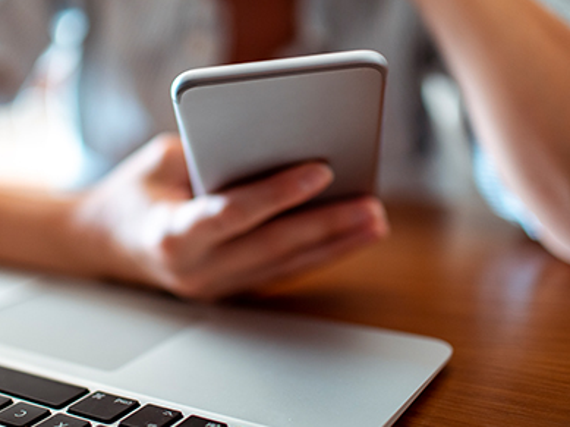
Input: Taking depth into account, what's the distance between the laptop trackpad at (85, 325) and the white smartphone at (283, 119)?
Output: 5.0 inches.
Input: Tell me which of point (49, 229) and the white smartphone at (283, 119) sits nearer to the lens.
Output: The white smartphone at (283, 119).
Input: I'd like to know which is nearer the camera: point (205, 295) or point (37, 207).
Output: Point (205, 295).
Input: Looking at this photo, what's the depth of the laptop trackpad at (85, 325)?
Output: 14.0 inches.
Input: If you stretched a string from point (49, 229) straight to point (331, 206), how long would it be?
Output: 6.2 inches.
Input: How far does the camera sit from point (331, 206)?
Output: 14.4 inches.
